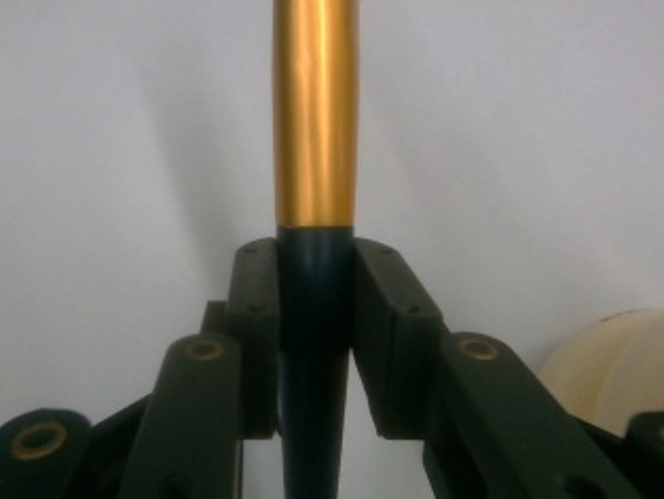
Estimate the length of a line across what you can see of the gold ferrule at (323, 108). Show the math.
Real span: about 1.4 cm
Endpoints: (275, 108), (356, 108)
Span in the image = 356 - 275 = 81 px
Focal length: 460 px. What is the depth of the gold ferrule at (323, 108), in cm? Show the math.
Distance = focal length * real span / span in the image = 460 * 1.4 / 81 = 8.0 cm
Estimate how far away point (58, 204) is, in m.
0.174
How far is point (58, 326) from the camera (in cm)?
16.2
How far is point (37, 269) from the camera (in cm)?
16.7
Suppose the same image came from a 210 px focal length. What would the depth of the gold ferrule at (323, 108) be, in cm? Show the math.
Distance = focal length * real span / span in the image = 210 * 1.4 / 81 = 3.6 cm
